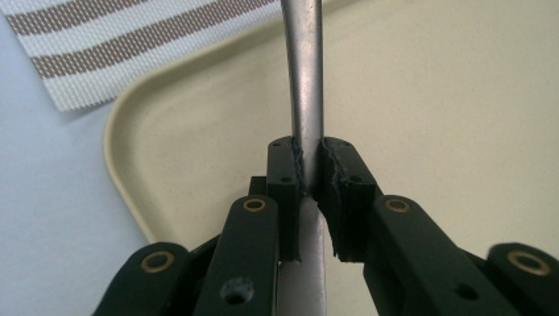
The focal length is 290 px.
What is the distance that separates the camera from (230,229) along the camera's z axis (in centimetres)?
6.3

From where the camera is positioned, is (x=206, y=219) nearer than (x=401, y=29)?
Yes

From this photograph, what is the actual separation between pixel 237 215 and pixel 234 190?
66 millimetres

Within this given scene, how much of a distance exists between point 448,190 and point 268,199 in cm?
13.7

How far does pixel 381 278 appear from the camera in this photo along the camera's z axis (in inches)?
2.69

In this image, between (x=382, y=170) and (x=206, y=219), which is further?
(x=382, y=170)

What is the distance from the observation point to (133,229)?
4.83 inches

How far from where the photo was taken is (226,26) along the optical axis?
14.4 centimetres

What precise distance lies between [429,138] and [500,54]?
8.6 cm

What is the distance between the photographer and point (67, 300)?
114 millimetres

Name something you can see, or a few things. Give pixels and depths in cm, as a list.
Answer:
- slim silver metal utensil handle (303,79): 9.4 cm

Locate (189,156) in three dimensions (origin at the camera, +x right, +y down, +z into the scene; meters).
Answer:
(-0.041, -0.001, 0.129)

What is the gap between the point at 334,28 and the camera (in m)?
0.157

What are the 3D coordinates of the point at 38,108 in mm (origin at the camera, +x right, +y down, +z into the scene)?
(-101, -21, 119)

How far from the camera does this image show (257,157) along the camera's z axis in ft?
0.451

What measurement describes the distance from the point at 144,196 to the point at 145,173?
1.0 centimetres

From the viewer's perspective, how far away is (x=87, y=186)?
0.395ft

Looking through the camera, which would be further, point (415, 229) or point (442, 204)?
point (442, 204)
